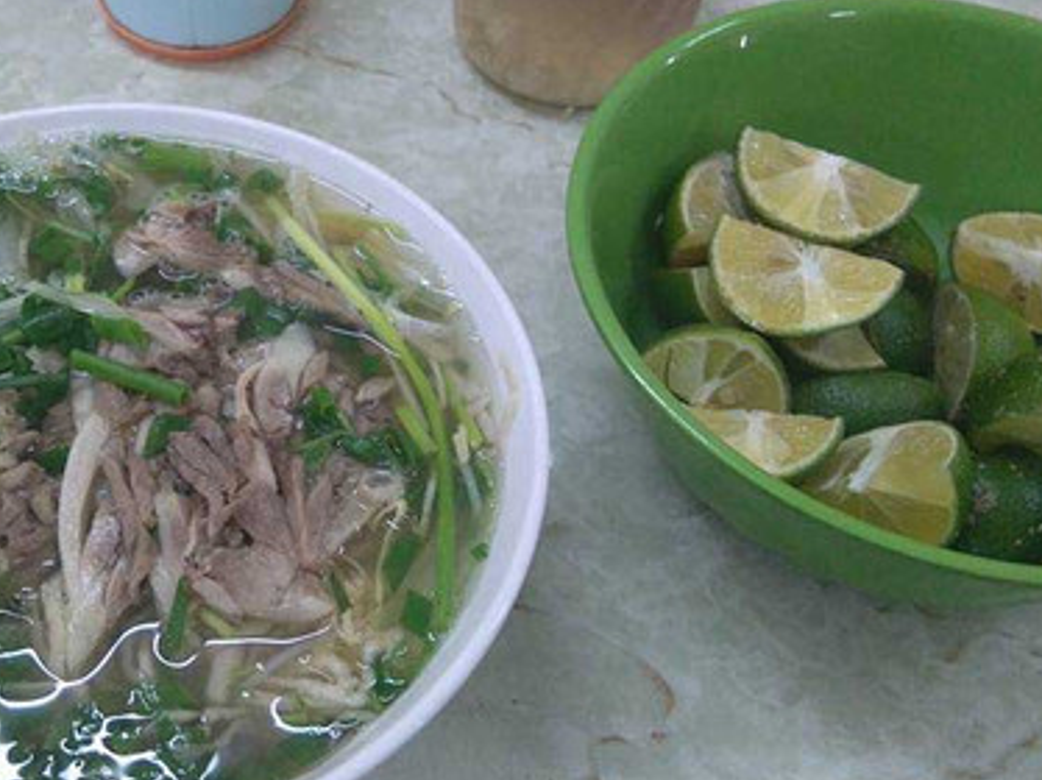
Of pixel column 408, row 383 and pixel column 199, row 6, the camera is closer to pixel column 408, row 383.
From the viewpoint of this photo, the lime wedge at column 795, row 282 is 0.382 metres away.
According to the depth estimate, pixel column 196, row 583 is 0.336 metres from the camera.
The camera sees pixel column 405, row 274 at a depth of 0.379 metres.
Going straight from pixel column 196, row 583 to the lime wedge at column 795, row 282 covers 0.138 metres.
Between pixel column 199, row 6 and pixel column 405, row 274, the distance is 0.122 metres.
